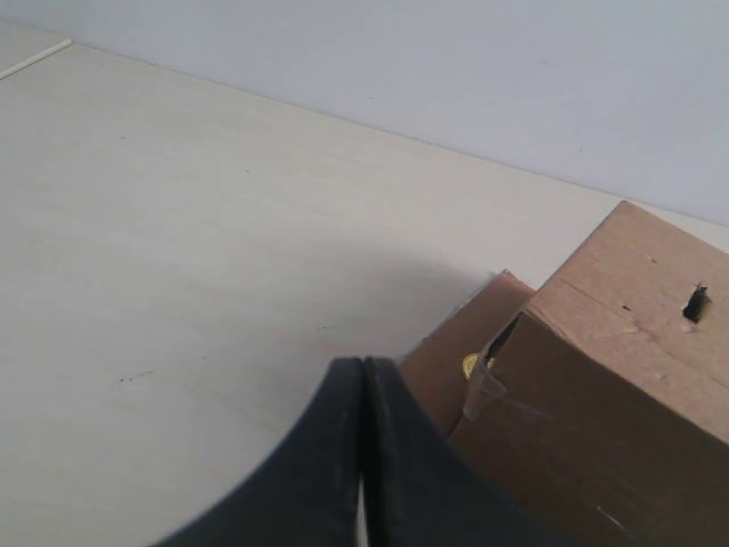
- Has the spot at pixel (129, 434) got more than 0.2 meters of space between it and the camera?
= Yep
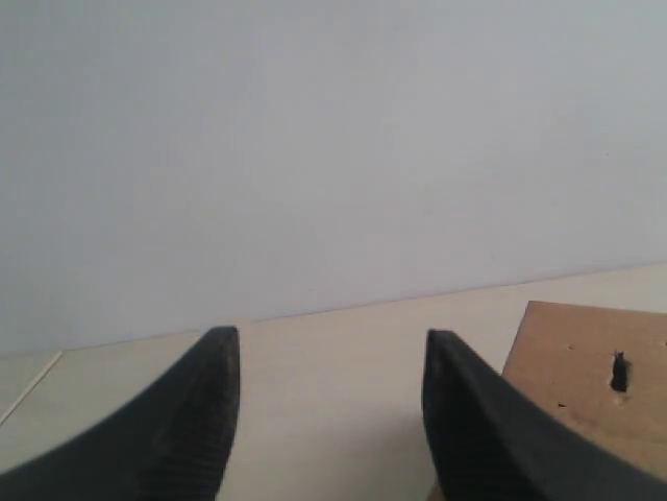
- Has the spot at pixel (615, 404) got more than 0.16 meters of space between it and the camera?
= Yep
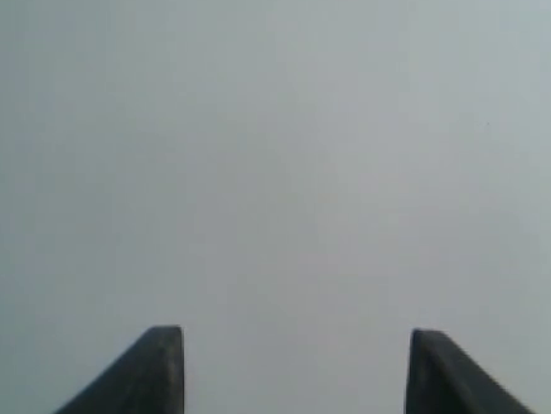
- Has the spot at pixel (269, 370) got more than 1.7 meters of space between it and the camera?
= Nope
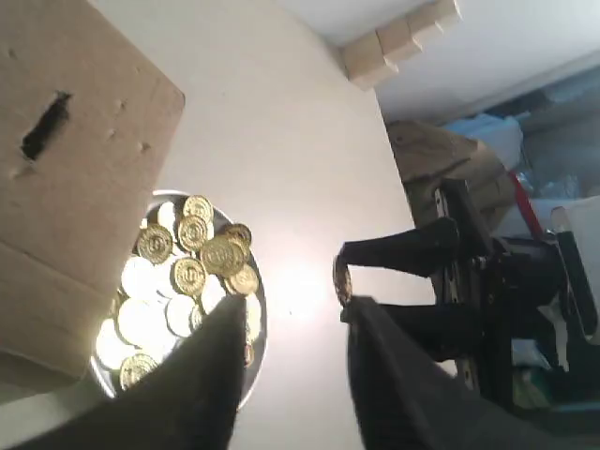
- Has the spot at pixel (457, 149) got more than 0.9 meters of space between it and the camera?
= Yep
